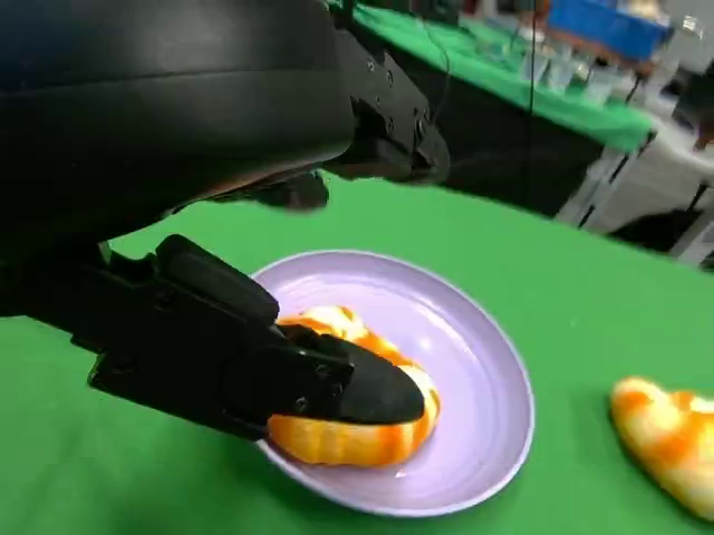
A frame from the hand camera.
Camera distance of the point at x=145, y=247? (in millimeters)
335mm.
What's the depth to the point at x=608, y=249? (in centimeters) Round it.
57cm.
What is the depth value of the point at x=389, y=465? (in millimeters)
238mm.
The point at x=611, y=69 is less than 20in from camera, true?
No.
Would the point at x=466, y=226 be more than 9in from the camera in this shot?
Yes.
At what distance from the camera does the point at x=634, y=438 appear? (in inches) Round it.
11in.
